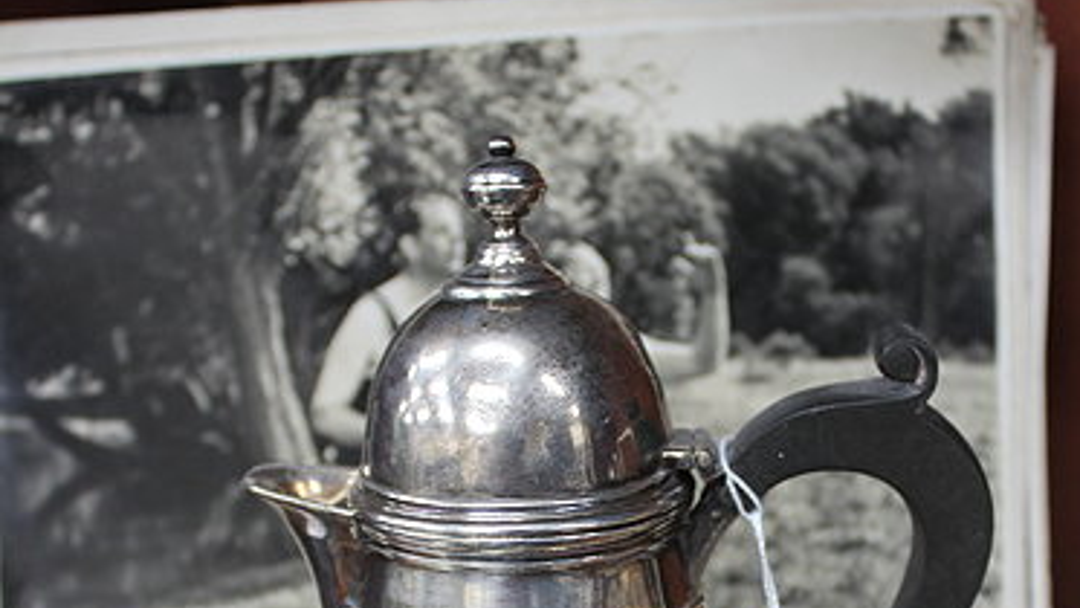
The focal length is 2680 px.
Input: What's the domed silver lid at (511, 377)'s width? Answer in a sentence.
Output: To fit around the domed silver lid at (511, 377), the fingers should spread 0.066m.
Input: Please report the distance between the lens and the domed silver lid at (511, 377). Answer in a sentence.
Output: The camera depth at the domed silver lid at (511, 377) is 0.519m.
